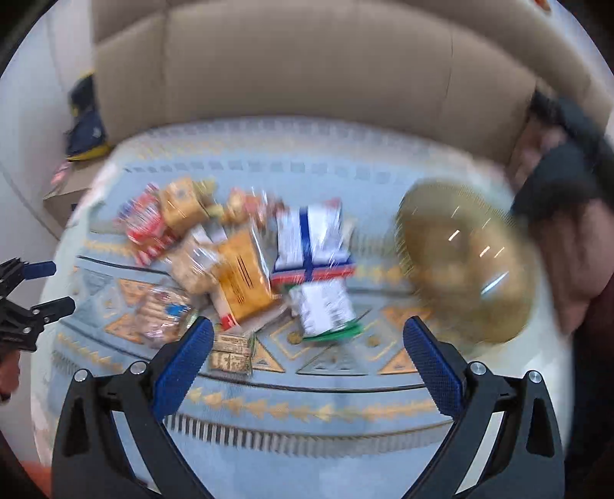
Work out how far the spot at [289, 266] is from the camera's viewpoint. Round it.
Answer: 10 in.
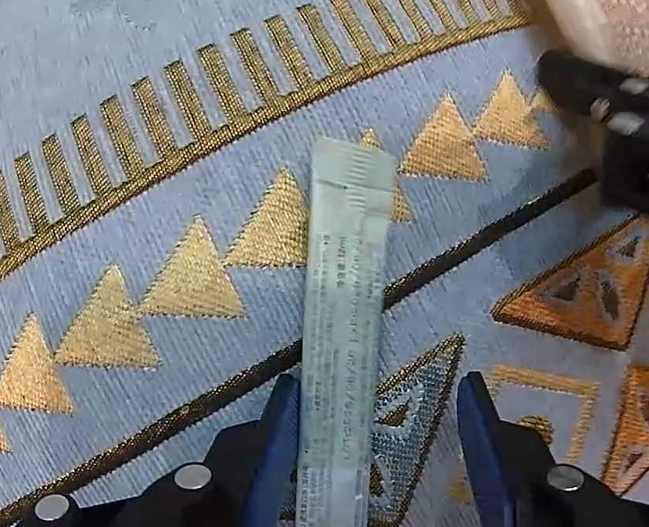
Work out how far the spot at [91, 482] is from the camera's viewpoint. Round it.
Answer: 4 in.
